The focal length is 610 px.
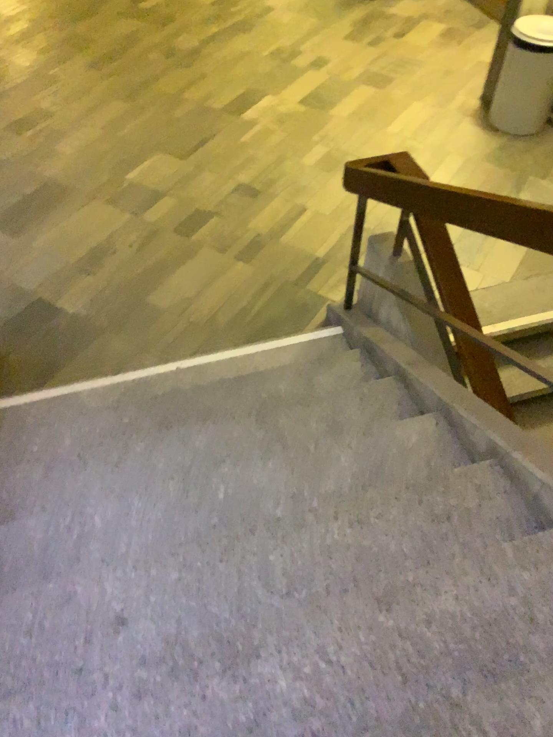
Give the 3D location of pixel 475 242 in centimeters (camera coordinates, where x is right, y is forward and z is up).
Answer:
(125, 382, 74)

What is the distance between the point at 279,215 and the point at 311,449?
2281 mm

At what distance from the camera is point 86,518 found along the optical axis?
2.06m

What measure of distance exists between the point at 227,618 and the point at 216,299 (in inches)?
88.9

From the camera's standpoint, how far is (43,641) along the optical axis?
1619 millimetres

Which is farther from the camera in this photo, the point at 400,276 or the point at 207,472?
the point at 400,276

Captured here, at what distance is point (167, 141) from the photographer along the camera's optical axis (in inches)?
191

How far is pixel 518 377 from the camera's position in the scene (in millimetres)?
2488

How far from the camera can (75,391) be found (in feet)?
9.94

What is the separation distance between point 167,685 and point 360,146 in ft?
13.8

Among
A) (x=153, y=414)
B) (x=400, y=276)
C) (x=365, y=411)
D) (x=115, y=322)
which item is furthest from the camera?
(x=115, y=322)

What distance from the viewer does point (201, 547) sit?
6.12ft

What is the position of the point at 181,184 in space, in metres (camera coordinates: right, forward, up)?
(-0.68, 4.41, 1.27)

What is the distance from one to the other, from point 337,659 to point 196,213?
130 inches

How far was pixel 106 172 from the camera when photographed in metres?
4.49

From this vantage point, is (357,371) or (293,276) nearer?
(357,371)

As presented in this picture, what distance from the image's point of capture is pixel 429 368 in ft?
8.39

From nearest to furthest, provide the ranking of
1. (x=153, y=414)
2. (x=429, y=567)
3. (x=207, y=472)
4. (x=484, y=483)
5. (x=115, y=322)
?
(x=429, y=567) < (x=484, y=483) < (x=207, y=472) < (x=153, y=414) < (x=115, y=322)

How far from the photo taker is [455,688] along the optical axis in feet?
4.58

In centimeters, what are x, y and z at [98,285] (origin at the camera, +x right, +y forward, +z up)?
(-107, 370, 46)

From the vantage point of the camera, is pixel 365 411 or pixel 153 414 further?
pixel 153 414

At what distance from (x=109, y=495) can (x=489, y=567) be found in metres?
1.28

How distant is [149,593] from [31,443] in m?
1.17
